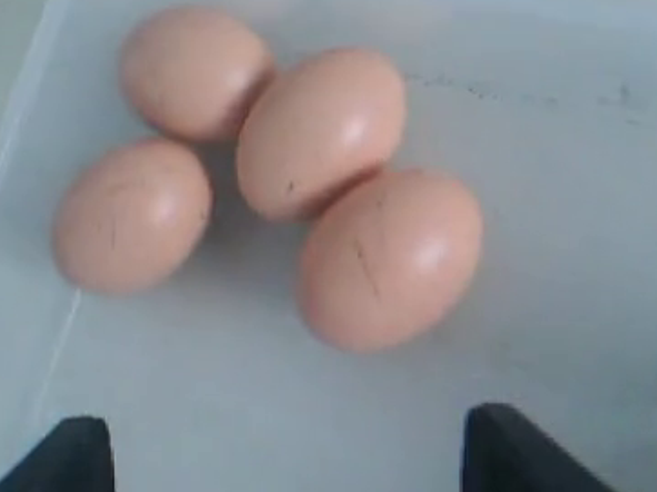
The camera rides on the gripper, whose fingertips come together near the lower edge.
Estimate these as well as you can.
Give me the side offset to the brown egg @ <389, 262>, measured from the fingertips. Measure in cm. 2.9 right
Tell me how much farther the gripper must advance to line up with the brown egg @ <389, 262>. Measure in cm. 11.0
